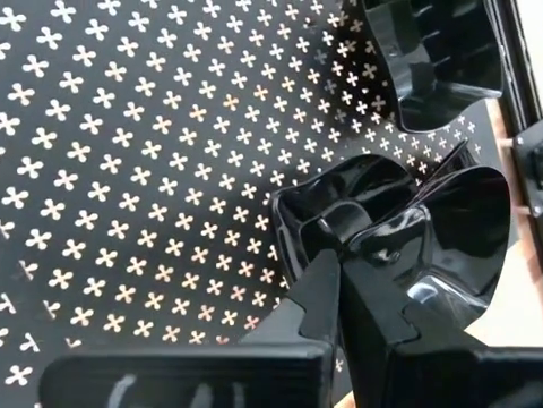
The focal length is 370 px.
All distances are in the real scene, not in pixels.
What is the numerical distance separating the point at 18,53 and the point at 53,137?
0.029 m

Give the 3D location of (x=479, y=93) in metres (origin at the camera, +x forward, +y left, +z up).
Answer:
(0.195, -0.117, 0.062)

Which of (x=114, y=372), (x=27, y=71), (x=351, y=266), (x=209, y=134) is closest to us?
(x=114, y=372)

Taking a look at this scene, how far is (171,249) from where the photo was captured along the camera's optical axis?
157mm

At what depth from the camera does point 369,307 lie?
70mm

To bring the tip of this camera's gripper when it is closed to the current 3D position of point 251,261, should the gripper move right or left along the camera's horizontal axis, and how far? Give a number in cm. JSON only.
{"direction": "left", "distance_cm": 3.0}

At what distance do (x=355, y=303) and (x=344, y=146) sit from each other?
0.425ft

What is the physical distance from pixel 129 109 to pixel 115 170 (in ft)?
0.081

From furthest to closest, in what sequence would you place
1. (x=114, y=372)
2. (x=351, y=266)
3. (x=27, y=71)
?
(x=27, y=71), (x=351, y=266), (x=114, y=372)

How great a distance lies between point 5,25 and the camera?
0.133 m

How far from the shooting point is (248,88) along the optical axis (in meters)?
0.171

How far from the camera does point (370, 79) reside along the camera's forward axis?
0.203m

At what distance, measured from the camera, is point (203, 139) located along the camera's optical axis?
0.162 metres

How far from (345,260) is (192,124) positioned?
0.312 ft

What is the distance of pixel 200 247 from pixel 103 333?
0.158ft

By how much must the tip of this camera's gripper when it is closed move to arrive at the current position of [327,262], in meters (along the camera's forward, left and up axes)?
(-0.012, 0.006, 0.005)

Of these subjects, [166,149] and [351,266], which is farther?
[166,149]

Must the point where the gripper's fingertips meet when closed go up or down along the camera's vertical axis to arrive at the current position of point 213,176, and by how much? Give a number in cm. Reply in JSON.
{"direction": "up", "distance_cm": 3.2}

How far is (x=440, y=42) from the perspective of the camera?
0.671ft

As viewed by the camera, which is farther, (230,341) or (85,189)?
(230,341)

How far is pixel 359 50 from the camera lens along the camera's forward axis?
0.200 metres

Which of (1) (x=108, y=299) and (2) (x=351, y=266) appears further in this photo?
(1) (x=108, y=299)

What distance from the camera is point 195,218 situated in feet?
0.528

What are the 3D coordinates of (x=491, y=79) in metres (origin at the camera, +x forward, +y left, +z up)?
(0.197, -0.126, 0.071)

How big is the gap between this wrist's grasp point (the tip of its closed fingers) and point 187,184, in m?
0.082

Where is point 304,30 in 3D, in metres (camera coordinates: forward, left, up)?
(0.184, -0.017, 0.088)

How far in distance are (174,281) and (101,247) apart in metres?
0.031
